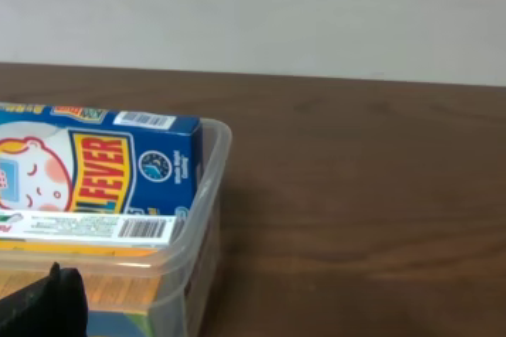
Q: tool tip to the pack at pixel column 19, row 156, distance please
A. 15.1 in
B. 10.5 in
A: B. 10.5 in
